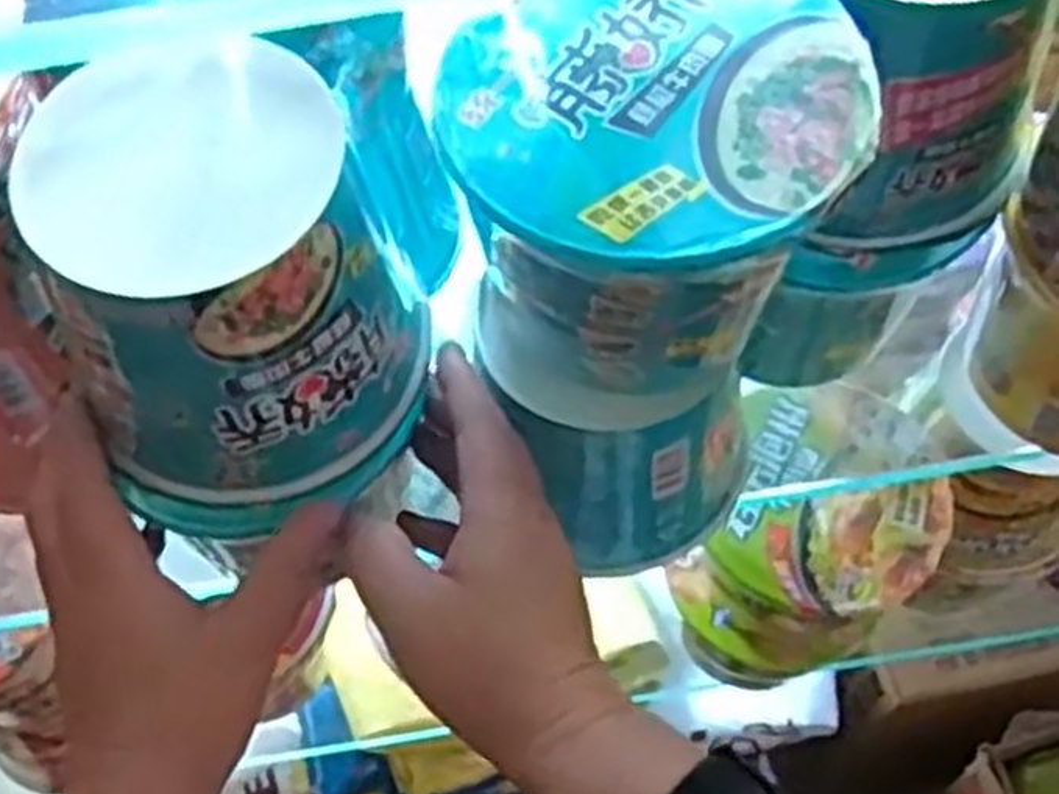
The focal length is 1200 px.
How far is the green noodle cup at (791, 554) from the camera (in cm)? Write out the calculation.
Edges: (763, 386), (763, 689)
True span ~ 17.3 cm
Span in pixels = 689 - 386 = 303 px
Depth = focal length * true span / span in pixels = 1200 * 17.3 / 303 = 68.5 cm
